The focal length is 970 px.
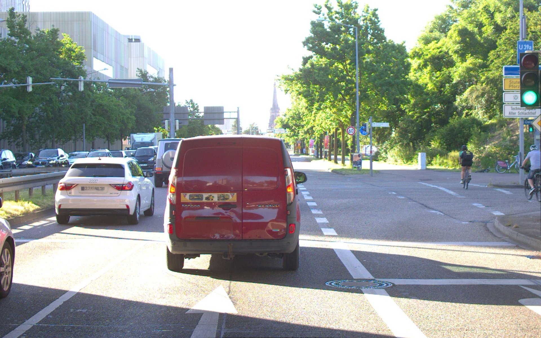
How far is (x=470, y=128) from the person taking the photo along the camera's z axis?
7192 centimetres

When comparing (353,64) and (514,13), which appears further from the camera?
(514,13)

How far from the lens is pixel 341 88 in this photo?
66.8m

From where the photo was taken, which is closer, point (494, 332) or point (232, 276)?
point (494, 332)

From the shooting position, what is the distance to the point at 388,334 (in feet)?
27.3

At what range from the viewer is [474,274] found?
40.9ft

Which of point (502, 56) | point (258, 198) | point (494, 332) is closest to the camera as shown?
point (494, 332)

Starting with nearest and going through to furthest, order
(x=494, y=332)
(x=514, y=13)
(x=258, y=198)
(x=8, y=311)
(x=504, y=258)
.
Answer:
(x=494, y=332)
(x=8, y=311)
(x=258, y=198)
(x=504, y=258)
(x=514, y=13)

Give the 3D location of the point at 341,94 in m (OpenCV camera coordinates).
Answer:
(5.26, -5.12, 70.11)

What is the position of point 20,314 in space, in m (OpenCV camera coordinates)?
(-2.33, 1.39, 9.08)

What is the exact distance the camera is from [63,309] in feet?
31.3

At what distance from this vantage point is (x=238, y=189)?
11848 mm

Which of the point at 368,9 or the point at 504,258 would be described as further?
the point at 368,9

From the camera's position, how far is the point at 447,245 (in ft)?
53.5

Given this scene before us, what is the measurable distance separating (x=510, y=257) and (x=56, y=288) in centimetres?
711

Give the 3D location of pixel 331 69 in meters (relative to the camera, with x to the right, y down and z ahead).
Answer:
(4.38, -6.62, 67.04)

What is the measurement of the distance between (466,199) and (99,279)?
1957 centimetres

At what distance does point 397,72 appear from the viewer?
65.5m

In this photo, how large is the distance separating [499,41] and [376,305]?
71.1 m

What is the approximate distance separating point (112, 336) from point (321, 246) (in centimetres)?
813

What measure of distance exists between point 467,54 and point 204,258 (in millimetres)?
69530

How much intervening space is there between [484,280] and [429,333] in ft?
11.9

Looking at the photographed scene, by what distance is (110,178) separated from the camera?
64.4ft
